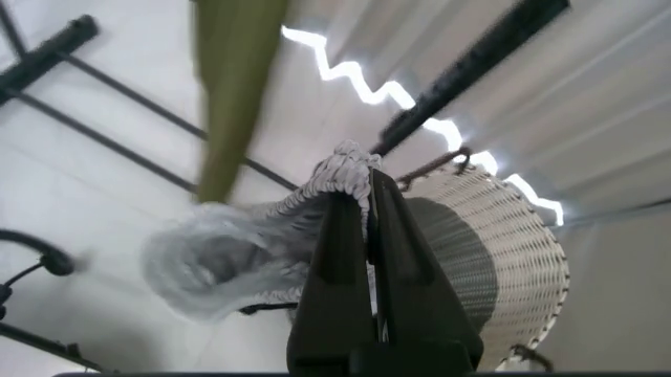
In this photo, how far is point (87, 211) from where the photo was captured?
72.5cm

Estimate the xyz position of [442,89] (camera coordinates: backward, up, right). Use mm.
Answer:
(-431, 127, 140)

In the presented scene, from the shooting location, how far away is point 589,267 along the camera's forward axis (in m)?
1.10

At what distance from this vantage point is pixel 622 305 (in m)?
0.98

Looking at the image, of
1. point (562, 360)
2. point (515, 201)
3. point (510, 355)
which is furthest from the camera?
point (562, 360)

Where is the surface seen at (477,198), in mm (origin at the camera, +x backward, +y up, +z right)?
(-667, -19, 285)

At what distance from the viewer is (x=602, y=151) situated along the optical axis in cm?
109.8

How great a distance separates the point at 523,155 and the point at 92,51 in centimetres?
136.6

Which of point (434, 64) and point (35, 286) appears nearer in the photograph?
point (35, 286)

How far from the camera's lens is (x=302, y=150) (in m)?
0.99

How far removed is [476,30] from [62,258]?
1.16 metres

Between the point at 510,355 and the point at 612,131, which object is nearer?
the point at 510,355

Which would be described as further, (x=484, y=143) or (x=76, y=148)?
(x=484, y=143)

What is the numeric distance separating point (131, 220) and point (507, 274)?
2.732 feet

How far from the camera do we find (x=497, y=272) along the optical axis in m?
0.74

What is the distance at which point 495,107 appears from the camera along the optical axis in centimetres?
112.3

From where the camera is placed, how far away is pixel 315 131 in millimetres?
1039

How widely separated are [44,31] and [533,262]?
1.24 metres

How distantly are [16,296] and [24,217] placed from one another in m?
0.16

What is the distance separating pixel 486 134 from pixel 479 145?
0.177 ft

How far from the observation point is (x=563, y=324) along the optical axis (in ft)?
3.53

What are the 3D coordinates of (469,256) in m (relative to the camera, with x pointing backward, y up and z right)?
(-0.784, -0.156, 0.316)

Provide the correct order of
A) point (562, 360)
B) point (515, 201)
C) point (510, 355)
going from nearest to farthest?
point (510, 355)
point (515, 201)
point (562, 360)
